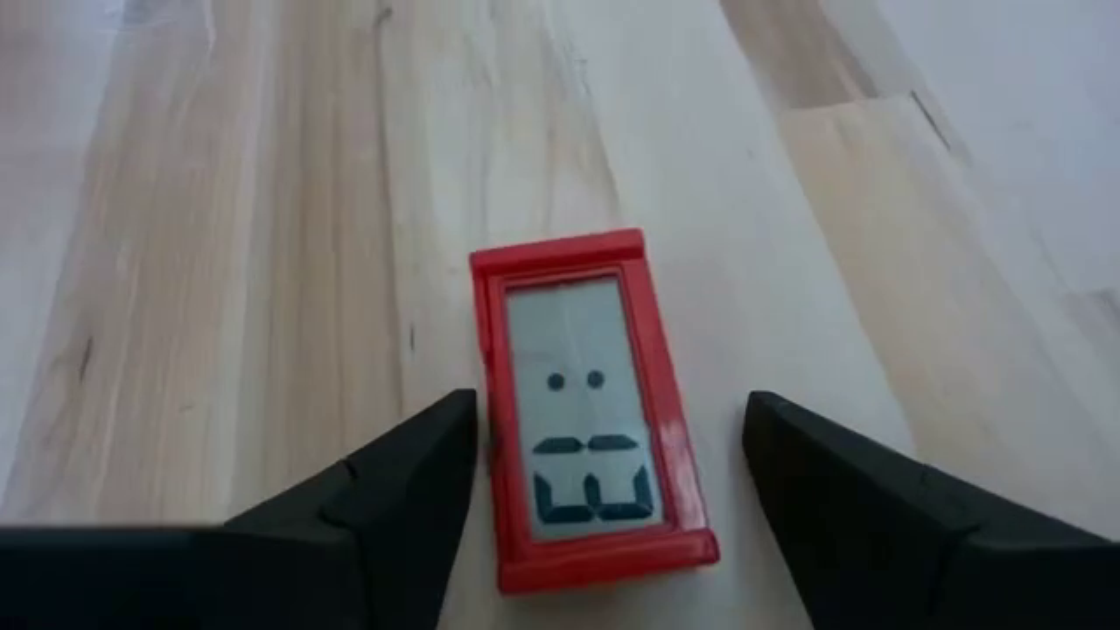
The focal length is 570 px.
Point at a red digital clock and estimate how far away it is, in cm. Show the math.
Position in the image: (601, 518)
Edge pixels: (560, 241), (610, 580)
Size in pixels = √((610 - 560)² + (580 - 241)²) = 343 px
True size ≈ 5.3 cm
Depth = focal length × true size / size in pixels = 570 × 5.3 / 343 = 8.8 cm
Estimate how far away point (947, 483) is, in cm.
7.0
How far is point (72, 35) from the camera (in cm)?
14.4
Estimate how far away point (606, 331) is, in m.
0.093
